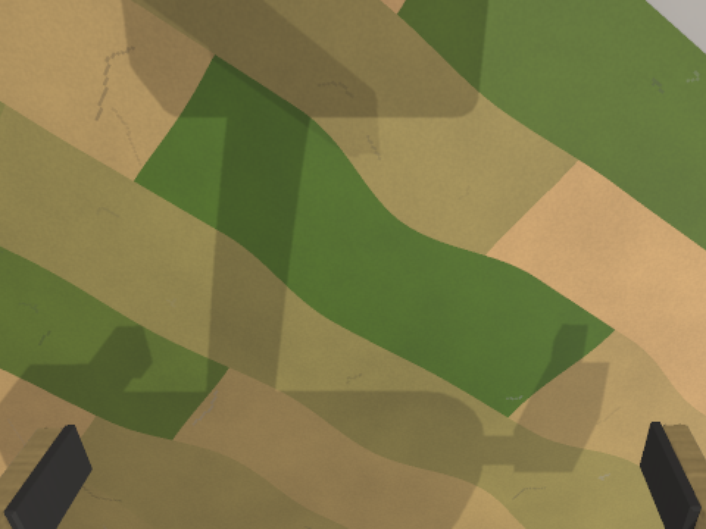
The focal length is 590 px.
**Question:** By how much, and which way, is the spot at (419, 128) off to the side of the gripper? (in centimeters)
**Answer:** right 1.0

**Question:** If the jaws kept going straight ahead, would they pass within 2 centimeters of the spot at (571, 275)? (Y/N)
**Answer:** N

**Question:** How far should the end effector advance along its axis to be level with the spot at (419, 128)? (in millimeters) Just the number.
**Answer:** 51

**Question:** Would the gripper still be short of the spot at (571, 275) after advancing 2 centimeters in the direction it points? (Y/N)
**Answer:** Y

